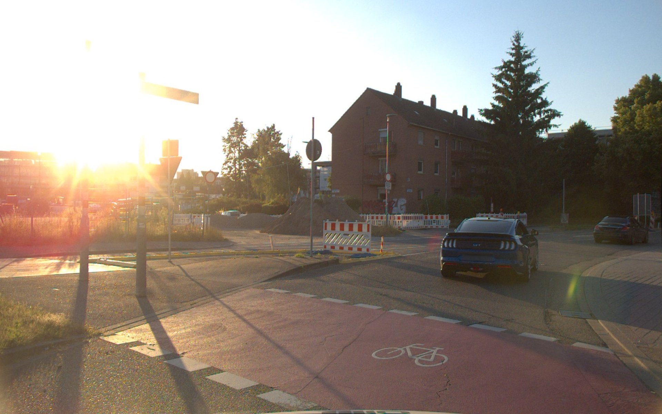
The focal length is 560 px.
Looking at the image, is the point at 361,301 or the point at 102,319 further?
the point at 361,301

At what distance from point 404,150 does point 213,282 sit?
145 ft

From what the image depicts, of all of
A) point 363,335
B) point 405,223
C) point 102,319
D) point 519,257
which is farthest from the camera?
point 405,223

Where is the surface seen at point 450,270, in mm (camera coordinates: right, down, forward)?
(2401, 1336, 11740)

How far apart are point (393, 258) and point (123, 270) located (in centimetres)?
797

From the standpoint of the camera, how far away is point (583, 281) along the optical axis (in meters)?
12.7

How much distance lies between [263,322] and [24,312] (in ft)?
10.3

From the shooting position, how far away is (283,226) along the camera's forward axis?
38178mm

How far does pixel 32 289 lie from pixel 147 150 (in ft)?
10.8

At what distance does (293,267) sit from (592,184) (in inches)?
2700

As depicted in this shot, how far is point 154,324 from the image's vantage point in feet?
24.0

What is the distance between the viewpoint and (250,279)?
11746 millimetres

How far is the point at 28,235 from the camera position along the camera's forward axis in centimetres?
2016

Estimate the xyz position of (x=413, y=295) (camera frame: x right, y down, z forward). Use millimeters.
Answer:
(1386, 1567, 9978)

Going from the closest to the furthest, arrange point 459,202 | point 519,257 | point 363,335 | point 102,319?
point 363,335 < point 102,319 < point 519,257 < point 459,202

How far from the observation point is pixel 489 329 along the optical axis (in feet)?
24.7

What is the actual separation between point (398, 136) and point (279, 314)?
47.6m

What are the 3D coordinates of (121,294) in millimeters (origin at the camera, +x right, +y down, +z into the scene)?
(-3698, 1494, 9602)

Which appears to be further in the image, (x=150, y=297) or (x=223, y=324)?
(x=150, y=297)

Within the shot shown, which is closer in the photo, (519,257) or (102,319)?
(102,319)

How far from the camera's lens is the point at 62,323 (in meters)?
6.54

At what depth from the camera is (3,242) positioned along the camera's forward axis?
1956 centimetres

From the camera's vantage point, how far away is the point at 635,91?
71.0 m
